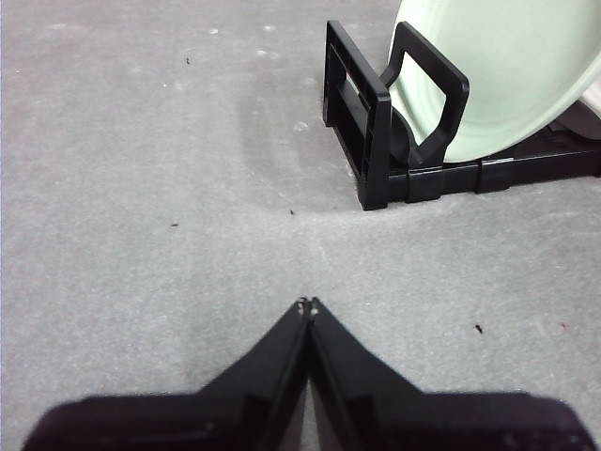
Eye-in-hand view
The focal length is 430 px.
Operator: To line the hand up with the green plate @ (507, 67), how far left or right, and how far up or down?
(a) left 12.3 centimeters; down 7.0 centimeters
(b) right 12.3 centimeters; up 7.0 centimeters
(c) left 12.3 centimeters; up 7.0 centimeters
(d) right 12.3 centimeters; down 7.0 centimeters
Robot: (b) right 12.3 centimeters; up 7.0 centimeters
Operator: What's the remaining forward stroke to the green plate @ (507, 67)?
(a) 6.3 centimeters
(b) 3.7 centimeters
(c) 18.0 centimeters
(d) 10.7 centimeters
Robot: (c) 18.0 centimeters
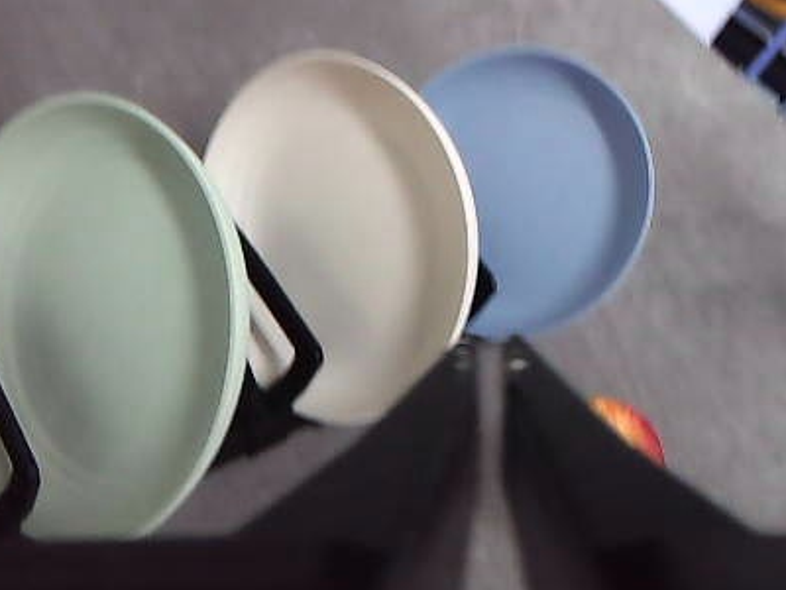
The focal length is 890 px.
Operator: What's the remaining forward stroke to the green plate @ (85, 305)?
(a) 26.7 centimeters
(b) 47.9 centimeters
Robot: (a) 26.7 centimeters
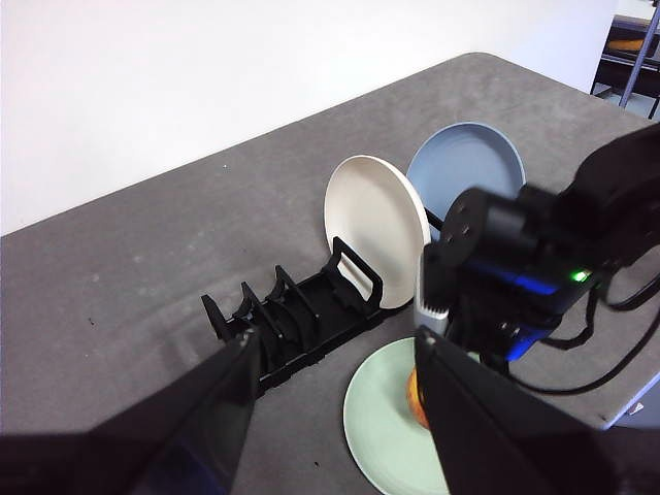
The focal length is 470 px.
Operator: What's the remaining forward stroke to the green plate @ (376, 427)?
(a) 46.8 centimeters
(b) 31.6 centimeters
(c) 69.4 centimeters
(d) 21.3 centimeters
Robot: (b) 31.6 centimeters
